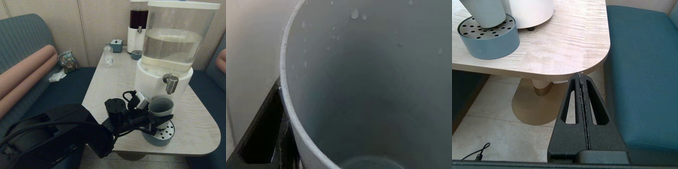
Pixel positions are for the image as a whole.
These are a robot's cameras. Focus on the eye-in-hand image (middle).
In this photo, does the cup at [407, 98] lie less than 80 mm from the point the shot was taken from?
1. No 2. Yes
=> 1
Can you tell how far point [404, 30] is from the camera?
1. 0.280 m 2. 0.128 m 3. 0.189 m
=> 2
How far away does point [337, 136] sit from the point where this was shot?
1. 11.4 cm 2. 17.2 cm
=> 2
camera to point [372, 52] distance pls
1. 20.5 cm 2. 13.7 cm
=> 2
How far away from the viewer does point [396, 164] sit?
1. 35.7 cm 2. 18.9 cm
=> 2
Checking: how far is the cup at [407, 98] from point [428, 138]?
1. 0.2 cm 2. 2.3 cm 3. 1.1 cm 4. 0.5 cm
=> 2
